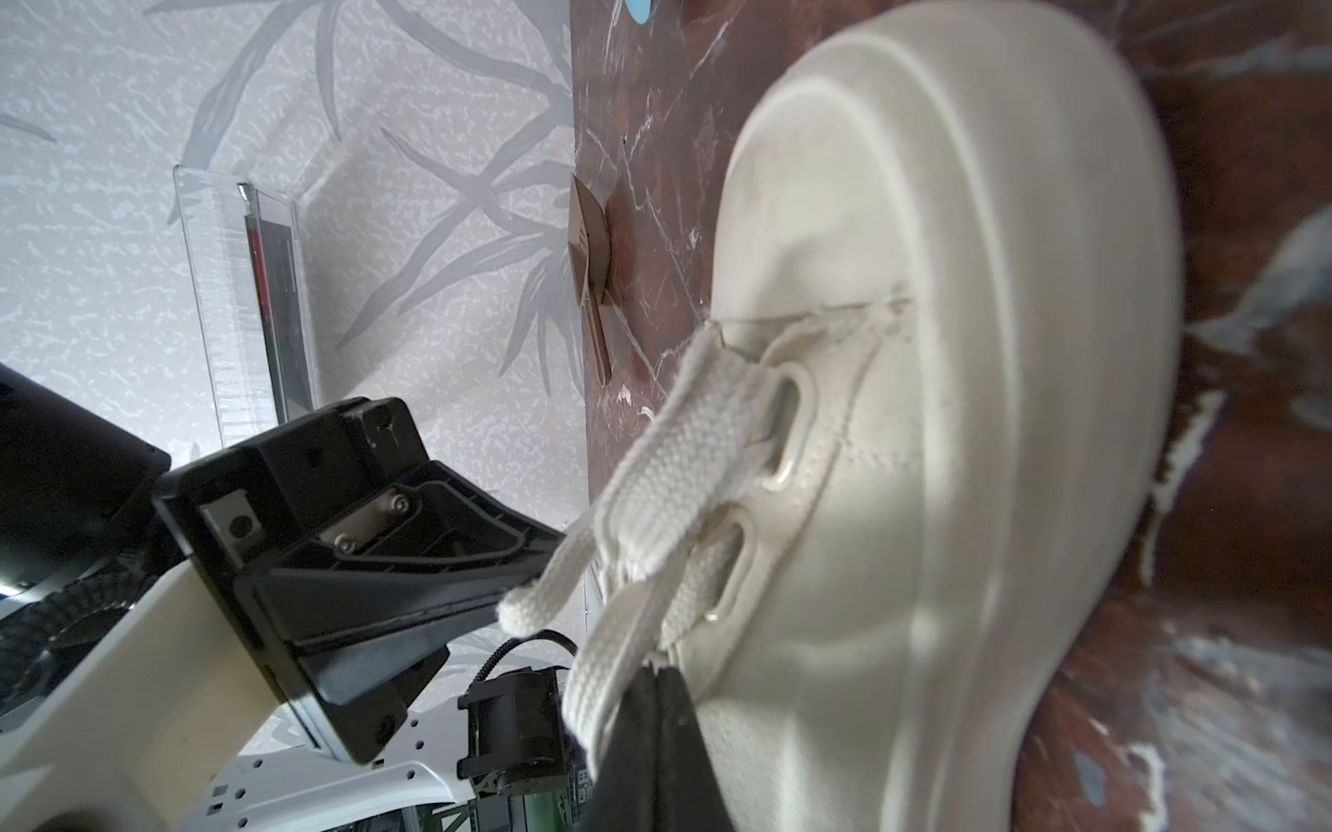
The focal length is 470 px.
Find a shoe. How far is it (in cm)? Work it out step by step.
Pixel: (857, 527)
Edges: (699, 333), (1134, 522)
Apparent size = √((1134 − 699)² + (522 − 333)²) = 474 px
Real size ≈ 7.8 cm
Distance = focal length × real size / apparent size = 470 × 7.8 / 474 = 7.7 cm
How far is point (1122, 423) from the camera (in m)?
0.070
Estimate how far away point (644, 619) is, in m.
0.089
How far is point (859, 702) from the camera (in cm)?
8.0
